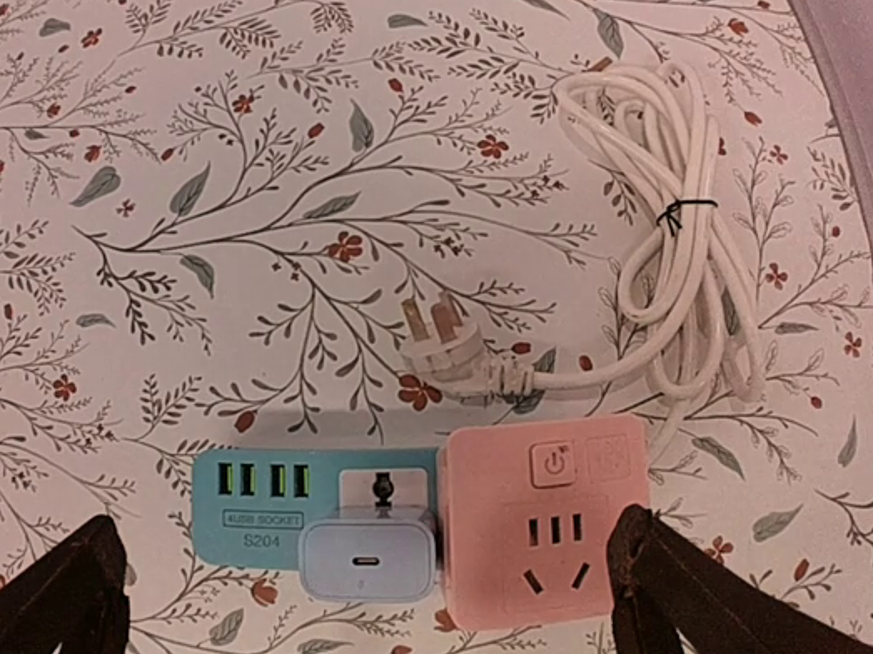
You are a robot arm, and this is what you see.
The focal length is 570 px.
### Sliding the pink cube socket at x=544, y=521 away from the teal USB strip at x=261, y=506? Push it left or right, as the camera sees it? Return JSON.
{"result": "right"}

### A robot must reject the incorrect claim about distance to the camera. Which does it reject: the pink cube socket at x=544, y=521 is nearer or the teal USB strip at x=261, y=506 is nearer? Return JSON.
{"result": "the teal USB strip is nearer"}

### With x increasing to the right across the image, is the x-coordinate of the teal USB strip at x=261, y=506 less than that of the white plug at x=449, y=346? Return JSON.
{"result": "yes"}

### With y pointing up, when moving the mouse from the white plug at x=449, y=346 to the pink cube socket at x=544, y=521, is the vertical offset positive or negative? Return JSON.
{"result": "negative"}

